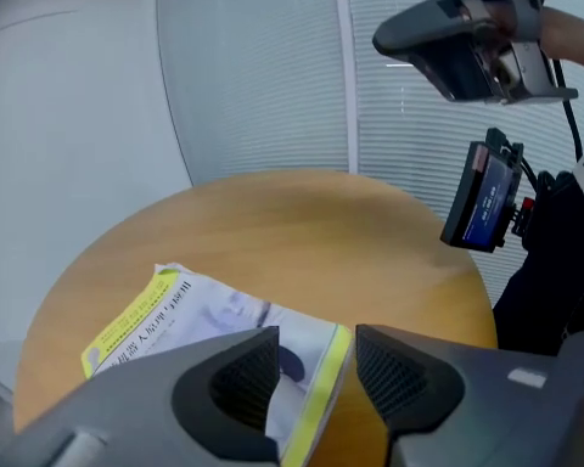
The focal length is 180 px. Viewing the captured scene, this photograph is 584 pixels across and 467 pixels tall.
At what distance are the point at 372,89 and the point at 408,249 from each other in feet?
1.870

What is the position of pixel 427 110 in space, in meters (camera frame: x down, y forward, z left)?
(-0.404, 0.425, -0.417)

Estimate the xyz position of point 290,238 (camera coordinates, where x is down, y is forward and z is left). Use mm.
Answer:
(9, 299, 3)

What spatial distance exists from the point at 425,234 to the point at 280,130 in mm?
700

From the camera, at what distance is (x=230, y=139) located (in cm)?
87.4

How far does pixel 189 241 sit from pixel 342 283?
0.301 meters

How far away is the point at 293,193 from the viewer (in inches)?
18.34

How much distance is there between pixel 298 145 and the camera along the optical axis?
0.723 m

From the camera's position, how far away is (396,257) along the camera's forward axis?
0.222 metres

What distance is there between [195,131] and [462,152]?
1.286 m

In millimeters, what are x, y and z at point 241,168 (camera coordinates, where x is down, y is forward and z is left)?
(-341, 941, 270)

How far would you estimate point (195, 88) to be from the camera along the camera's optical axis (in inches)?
31.31

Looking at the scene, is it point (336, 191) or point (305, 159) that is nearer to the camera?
point (336, 191)

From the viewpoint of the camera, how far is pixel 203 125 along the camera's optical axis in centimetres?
90.5

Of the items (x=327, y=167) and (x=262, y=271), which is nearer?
(x=262, y=271)

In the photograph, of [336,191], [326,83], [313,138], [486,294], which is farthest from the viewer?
[313,138]

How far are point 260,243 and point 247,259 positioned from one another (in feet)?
0.128

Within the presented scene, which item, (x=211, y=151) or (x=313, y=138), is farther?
(x=211, y=151)

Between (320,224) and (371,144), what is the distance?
0.462m

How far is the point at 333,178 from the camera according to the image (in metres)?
0.535

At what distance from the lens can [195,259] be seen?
292 millimetres

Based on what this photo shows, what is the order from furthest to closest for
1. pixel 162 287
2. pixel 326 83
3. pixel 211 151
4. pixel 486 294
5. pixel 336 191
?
pixel 211 151 → pixel 326 83 → pixel 336 191 → pixel 162 287 → pixel 486 294

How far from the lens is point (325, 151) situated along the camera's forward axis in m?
0.684
